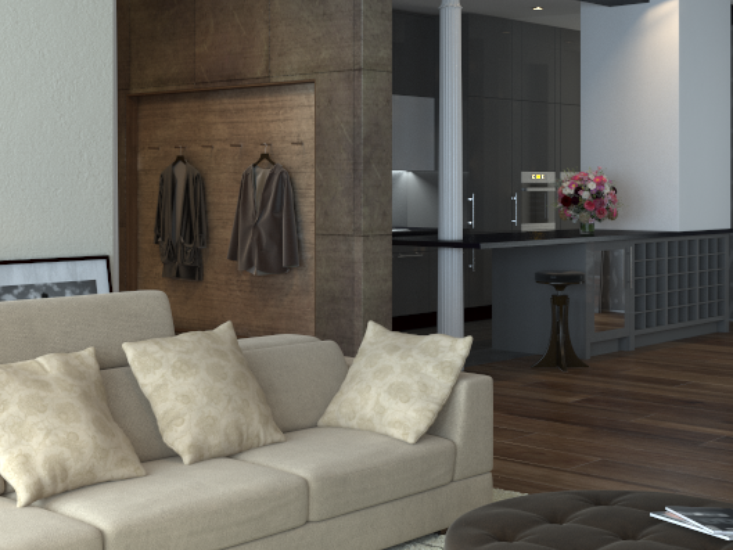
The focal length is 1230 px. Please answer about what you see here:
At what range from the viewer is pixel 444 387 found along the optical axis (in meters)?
4.69

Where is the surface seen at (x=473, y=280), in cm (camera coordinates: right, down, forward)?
(103, 5, 1189)

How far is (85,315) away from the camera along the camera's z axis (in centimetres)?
431

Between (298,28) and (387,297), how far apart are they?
5.88ft

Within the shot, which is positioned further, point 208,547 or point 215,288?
point 215,288

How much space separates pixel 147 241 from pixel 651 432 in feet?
13.6

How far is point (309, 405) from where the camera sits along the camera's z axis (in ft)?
15.9

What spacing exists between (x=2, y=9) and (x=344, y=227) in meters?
2.62

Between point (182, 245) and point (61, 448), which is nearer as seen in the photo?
point (61, 448)

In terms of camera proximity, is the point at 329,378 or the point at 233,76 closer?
the point at 329,378

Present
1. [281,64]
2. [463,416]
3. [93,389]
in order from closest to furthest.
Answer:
[93,389] → [463,416] → [281,64]

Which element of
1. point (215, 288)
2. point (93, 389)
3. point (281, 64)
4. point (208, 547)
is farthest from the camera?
point (215, 288)

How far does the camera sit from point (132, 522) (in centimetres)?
362

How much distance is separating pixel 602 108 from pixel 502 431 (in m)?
4.81

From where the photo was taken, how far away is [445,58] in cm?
867

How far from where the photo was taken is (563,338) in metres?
8.91

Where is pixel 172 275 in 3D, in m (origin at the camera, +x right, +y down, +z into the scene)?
(-1.37, -0.01, 8.77)

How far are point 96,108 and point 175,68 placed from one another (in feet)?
8.67

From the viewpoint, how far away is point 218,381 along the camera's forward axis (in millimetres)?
4376

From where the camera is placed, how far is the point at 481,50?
11.8 m

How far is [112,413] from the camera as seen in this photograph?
13.9 feet

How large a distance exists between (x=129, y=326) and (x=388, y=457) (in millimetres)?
1033

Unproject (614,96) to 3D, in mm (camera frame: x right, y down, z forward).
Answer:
(2170, -1562, 10598)
